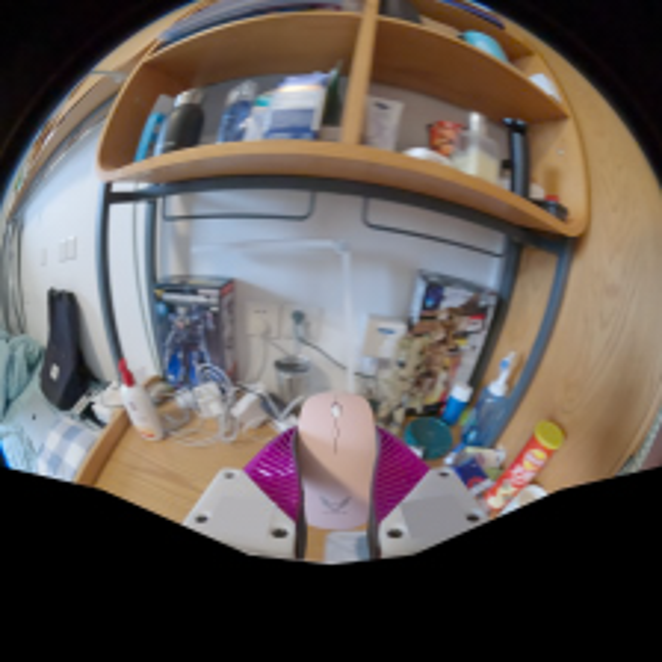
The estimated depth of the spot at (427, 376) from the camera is 60 cm.
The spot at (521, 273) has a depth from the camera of 50 cm.
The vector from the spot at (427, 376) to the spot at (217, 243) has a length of 58 cm.
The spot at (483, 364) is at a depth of 62 cm.
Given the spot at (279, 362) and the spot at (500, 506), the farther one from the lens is the spot at (279, 362).
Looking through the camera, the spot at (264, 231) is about 54 cm away.
